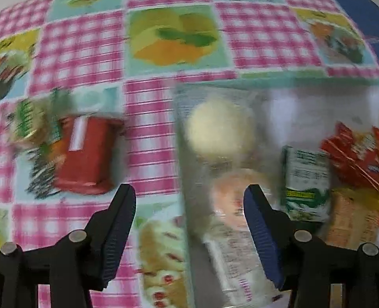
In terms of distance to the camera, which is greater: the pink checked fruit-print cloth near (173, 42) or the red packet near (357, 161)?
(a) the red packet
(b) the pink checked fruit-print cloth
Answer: b
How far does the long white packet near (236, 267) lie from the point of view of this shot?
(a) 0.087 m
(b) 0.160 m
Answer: b
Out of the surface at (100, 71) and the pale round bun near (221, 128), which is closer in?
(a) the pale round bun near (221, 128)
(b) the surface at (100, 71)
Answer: a
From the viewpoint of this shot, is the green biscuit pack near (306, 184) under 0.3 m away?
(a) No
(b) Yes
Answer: b
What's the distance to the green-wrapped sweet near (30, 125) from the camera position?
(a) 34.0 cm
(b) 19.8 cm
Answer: b
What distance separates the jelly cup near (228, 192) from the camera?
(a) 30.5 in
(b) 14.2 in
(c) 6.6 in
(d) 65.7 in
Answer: c
